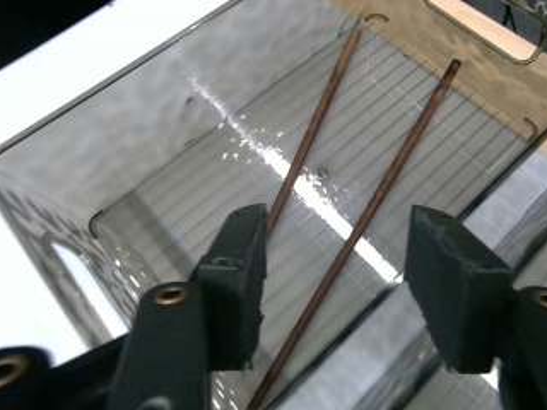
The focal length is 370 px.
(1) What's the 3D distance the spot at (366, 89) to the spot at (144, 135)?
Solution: 5.8 inches.
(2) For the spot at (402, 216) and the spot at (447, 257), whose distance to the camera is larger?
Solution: The spot at (402, 216).
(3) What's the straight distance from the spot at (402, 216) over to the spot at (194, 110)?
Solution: 5.5 inches.
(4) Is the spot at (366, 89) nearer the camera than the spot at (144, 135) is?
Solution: No.
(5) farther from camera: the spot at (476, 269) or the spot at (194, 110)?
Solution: The spot at (194, 110).
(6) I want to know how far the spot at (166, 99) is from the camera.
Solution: 8.2 inches.
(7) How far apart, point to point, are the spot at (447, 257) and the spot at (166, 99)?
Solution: 7.0 inches.
